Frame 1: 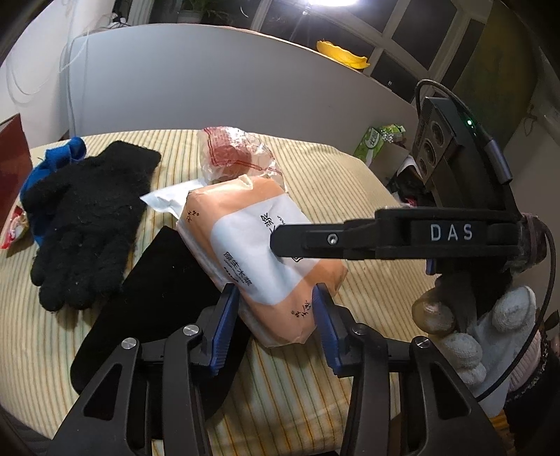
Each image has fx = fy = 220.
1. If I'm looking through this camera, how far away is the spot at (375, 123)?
0.756 meters
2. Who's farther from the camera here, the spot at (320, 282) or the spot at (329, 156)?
the spot at (329, 156)
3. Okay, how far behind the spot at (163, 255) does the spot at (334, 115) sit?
0.546 meters
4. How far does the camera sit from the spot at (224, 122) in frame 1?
0.619 meters
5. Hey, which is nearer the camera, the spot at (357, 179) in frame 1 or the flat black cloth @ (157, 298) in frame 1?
the flat black cloth @ (157, 298) in frame 1
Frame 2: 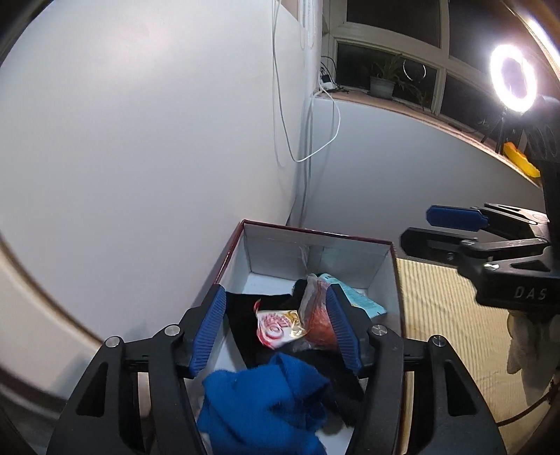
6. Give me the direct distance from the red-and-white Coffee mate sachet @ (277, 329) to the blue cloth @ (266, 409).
0.098 meters
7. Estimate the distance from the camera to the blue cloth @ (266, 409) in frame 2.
0.094 meters
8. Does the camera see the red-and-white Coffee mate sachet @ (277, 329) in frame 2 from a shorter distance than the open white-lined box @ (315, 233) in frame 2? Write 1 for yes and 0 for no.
1
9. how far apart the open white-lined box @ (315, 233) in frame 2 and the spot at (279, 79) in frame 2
0.243 meters
